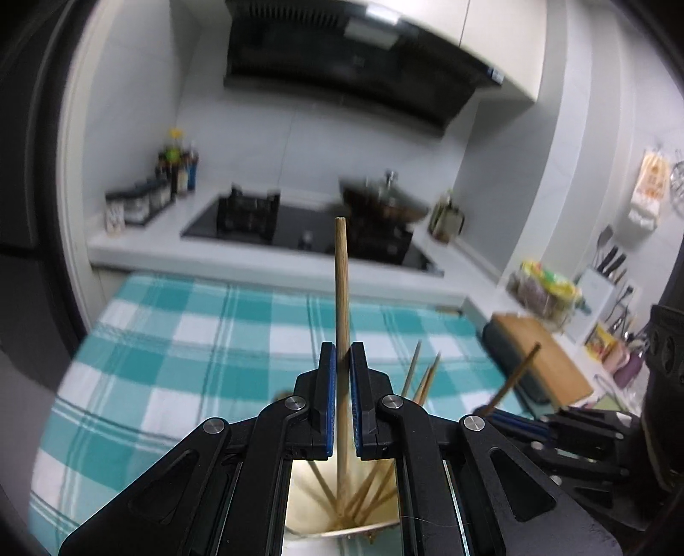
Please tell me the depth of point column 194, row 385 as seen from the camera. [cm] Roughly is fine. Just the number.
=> 32
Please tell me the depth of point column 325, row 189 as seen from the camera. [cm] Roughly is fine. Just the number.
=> 105
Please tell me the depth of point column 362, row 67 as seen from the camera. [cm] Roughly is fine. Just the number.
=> 67
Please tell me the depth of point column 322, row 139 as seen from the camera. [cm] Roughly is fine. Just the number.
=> 93
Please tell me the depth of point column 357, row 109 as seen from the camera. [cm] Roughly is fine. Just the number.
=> 89
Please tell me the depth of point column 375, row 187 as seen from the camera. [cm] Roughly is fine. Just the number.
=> 77
